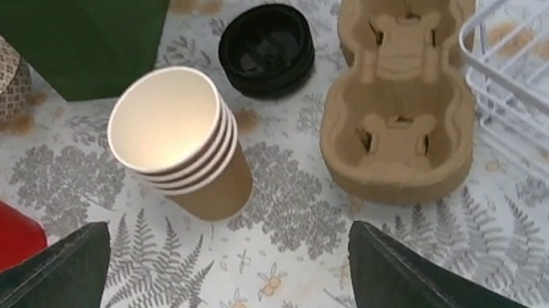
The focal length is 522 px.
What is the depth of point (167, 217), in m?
0.488
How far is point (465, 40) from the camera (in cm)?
36.0
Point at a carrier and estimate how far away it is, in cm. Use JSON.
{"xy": [404, 77], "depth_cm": 39.2}
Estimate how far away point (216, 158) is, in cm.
37.0
